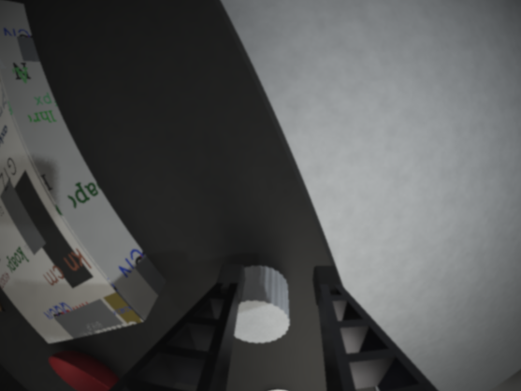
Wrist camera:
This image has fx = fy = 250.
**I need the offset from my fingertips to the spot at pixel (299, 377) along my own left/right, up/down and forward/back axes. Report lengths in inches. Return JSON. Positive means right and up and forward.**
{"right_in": 1, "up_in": -5, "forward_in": 1}

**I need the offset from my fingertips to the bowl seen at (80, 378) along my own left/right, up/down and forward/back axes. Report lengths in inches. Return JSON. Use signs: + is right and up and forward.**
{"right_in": -9, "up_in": -8, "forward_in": 0}

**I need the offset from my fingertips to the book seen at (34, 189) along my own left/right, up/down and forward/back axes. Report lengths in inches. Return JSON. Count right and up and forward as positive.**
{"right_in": -4, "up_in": 2, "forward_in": 0}

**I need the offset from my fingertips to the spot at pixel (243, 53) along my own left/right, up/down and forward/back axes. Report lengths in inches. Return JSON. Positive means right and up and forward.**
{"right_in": -1, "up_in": 3, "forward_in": 1}

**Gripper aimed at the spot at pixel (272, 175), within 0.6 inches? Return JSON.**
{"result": false}

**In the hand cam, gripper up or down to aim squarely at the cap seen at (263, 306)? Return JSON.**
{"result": "down"}

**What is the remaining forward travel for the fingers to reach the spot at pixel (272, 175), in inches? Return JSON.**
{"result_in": 1}

